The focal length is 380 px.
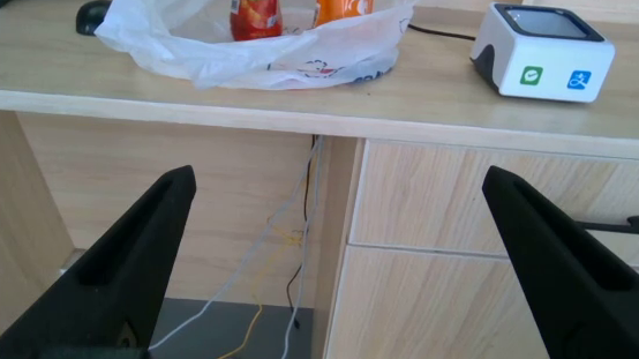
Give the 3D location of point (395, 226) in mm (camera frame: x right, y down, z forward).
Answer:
(80, 51, 401)

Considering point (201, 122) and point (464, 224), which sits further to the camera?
point (464, 224)

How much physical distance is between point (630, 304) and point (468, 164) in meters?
0.290

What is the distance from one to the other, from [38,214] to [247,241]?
552 mm

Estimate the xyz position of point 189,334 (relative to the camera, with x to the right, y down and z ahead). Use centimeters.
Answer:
(-40.0, 48.2, 116.3)

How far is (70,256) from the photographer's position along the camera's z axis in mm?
1128

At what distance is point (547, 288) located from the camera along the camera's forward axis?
0.317ft

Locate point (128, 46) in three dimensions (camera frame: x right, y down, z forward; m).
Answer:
(-0.151, -0.105, 0.305)

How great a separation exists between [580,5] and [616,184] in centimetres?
53.4

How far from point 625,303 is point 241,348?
1208 mm

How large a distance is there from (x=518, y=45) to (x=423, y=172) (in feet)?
0.491

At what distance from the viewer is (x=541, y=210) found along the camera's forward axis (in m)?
0.110

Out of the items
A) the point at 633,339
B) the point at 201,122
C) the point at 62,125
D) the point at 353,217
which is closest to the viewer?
the point at 633,339

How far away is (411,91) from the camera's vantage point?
15.20 inches

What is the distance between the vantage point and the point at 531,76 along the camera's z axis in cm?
37.5

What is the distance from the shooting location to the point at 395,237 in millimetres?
408

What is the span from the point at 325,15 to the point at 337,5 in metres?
0.017

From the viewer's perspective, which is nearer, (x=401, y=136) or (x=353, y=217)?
(x=401, y=136)

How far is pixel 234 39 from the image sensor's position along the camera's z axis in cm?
47.9

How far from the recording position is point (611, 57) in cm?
36.7

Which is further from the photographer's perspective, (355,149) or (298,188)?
(298,188)

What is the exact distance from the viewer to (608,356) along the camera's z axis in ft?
0.246

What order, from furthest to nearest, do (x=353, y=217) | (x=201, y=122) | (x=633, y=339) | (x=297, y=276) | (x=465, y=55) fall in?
(x=297, y=276), (x=465, y=55), (x=353, y=217), (x=201, y=122), (x=633, y=339)
